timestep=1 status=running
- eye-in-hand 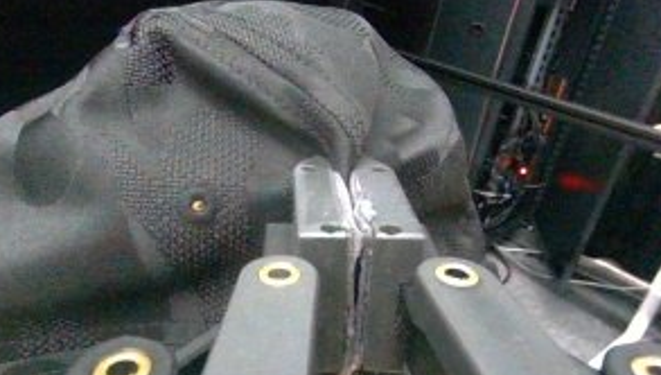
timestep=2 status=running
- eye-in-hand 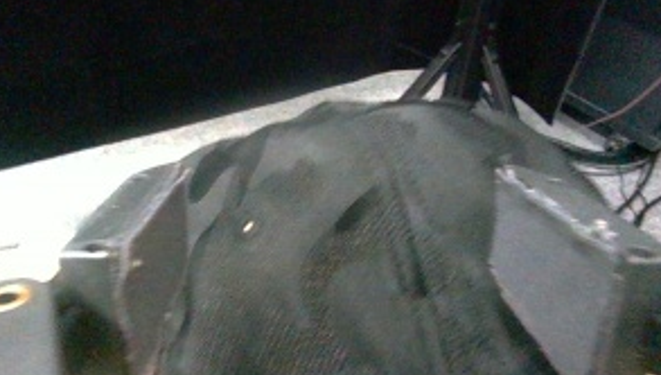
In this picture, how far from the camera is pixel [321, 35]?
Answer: From the lens, pixel [321, 35] is about 1.313 meters away.
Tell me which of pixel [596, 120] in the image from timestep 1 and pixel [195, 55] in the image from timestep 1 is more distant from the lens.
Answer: Checking pixel [596, 120] in the image from timestep 1 against pixel [195, 55] in the image from timestep 1, the farther from the camera turns out to be pixel [596, 120] in the image from timestep 1.
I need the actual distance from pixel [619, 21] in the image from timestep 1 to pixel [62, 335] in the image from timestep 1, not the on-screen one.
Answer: Going straight from pixel [619, 21] in the image from timestep 1 to pixel [62, 335] in the image from timestep 1 covers 1.994 meters.
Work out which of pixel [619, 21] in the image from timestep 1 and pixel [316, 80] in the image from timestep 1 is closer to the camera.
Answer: In the depth comparison of pixel [619, 21] in the image from timestep 1 and pixel [316, 80] in the image from timestep 1, the closer one is pixel [316, 80] in the image from timestep 1.
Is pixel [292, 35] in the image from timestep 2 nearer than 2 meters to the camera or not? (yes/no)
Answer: yes
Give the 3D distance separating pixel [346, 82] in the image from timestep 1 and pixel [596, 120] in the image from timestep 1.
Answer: Straight-line distance, pixel [346, 82] in the image from timestep 1 to pixel [596, 120] in the image from timestep 1: 1.033 meters.
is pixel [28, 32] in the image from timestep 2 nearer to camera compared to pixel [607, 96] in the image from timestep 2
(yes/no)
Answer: yes
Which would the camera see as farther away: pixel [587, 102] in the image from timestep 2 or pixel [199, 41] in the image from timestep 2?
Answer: Checking pixel [587, 102] in the image from timestep 2 against pixel [199, 41] in the image from timestep 2, the farther from the camera turns out to be pixel [587, 102] in the image from timestep 2.
